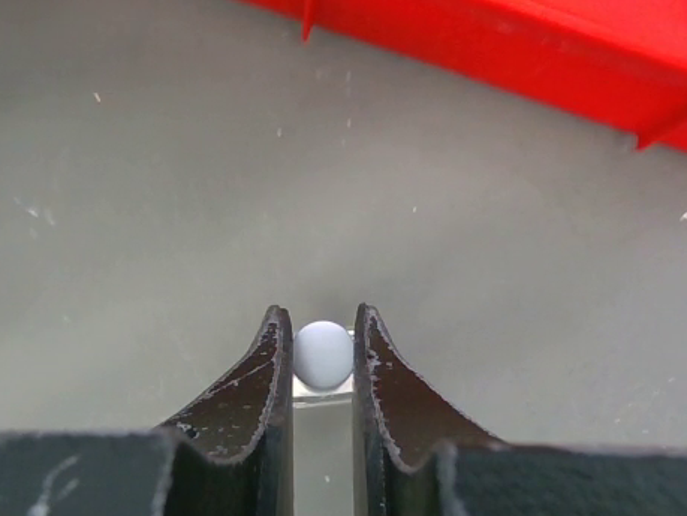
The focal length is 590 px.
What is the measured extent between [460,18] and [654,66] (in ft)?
0.21

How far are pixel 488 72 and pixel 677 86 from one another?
0.07 m

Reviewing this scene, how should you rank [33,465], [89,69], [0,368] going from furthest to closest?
1. [89,69]
2. [0,368]
3. [33,465]

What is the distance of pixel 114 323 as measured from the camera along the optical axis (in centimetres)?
21.2

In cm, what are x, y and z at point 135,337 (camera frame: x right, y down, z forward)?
(-7.5, 2.8, 21.2)

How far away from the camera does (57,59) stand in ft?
0.74

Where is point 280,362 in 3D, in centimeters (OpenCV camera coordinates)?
(-1.1, 1.9, 10.7)

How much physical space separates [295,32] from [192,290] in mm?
114

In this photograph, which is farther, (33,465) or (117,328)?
(117,328)

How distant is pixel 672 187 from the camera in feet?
0.82

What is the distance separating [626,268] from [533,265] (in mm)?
40

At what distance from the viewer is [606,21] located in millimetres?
171

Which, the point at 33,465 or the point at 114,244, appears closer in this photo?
the point at 33,465

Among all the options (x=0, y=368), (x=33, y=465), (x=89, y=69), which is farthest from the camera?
(x=89, y=69)

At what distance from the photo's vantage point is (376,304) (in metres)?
0.22

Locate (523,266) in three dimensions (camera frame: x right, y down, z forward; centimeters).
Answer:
(7.2, 0.3, 23.4)

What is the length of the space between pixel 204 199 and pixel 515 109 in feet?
0.44

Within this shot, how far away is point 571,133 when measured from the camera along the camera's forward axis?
247 millimetres

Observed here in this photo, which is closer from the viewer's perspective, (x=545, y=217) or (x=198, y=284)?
(x=198, y=284)

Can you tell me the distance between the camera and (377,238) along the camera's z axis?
0.751 feet

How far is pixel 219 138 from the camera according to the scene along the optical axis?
228 millimetres

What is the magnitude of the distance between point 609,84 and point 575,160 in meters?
0.04

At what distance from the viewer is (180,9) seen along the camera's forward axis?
0.23 metres
